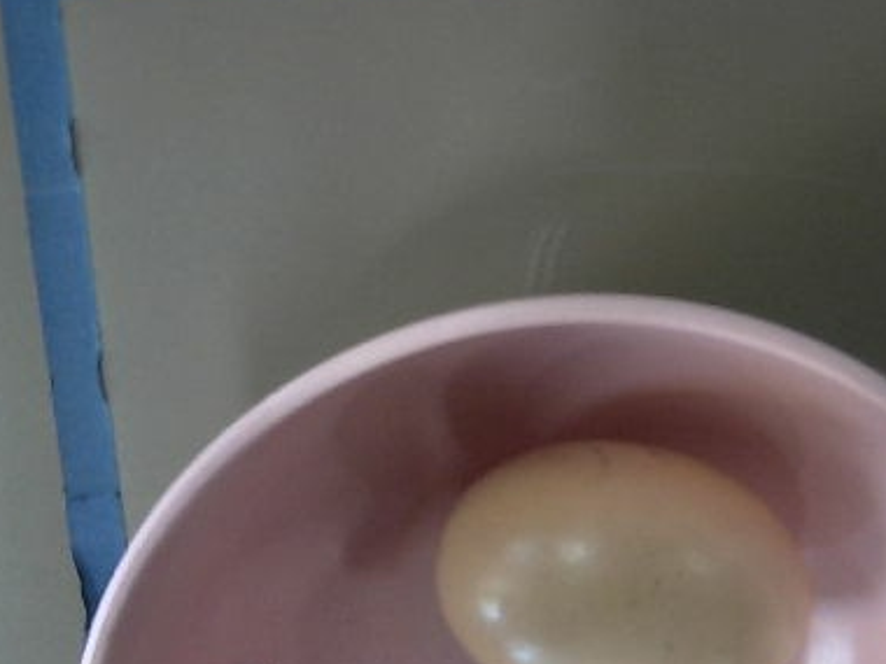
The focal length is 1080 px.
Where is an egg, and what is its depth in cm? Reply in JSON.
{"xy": [616, 578], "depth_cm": 15.8}
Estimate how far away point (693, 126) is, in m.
0.178
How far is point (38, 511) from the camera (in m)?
0.190
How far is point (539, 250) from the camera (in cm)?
18.0
